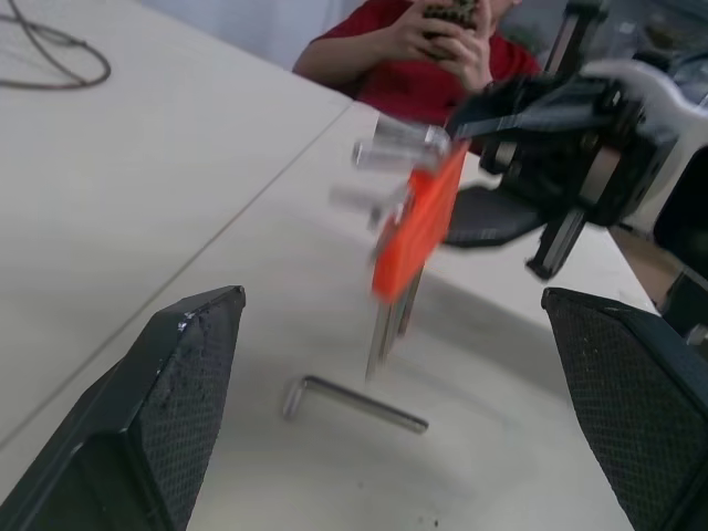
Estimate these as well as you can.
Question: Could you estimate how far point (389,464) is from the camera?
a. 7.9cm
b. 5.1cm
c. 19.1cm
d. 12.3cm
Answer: c. 19.1cm

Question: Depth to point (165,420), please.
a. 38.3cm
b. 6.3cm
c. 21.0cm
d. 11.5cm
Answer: b. 6.3cm

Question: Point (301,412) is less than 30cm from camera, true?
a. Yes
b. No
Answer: a. Yes

